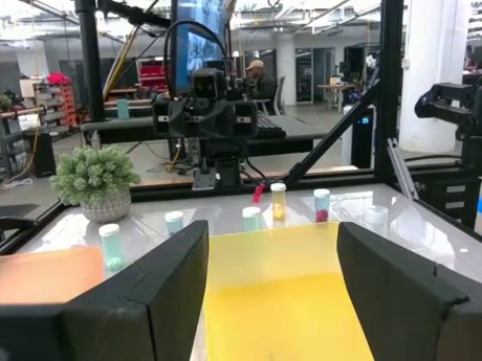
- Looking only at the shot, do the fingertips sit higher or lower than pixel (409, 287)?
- Higher.
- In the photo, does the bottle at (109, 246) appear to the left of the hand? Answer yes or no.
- Yes.
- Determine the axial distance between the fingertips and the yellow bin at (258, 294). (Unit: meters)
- 0.236 m.
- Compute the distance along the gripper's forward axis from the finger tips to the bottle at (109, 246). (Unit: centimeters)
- 30.5 cm.
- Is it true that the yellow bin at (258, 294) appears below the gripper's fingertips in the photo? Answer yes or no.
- Yes.
